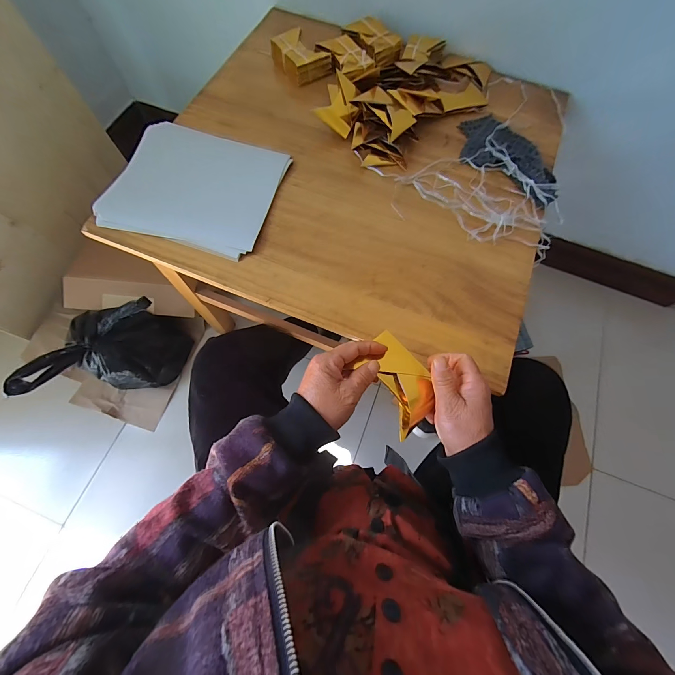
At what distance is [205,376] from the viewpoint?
499 mm

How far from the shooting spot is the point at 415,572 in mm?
240

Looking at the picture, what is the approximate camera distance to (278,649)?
148 mm

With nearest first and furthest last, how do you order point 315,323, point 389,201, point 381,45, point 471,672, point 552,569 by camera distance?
1. point 471,672
2. point 552,569
3. point 315,323
4. point 389,201
5. point 381,45

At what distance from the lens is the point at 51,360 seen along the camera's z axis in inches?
26.93

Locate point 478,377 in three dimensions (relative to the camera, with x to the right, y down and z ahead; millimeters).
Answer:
(145, 42, 325)

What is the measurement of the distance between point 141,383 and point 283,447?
661 millimetres

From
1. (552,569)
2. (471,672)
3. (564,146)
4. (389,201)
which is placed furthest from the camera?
(564,146)

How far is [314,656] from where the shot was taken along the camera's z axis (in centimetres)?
16.9

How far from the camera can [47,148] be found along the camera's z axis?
0.81m

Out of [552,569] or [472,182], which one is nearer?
[552,569]

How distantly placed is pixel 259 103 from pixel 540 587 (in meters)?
0.79

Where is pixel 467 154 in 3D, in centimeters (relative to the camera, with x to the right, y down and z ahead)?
(23.0, -32.4, 55.5)

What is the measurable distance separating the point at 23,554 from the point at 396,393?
1918 millimetres

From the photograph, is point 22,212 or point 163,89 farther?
point 163,89

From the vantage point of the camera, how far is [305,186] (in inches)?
20.83

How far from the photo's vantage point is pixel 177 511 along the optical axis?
252 millimetres

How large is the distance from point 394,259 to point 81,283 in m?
0.81

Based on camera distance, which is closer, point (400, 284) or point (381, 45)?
point (400, 284)

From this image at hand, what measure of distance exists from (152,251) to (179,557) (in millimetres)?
411

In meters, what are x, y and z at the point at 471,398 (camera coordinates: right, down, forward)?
(0.133, 0.061, 0.312)

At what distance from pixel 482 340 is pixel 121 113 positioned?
1.28 meters

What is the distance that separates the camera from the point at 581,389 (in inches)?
36.20
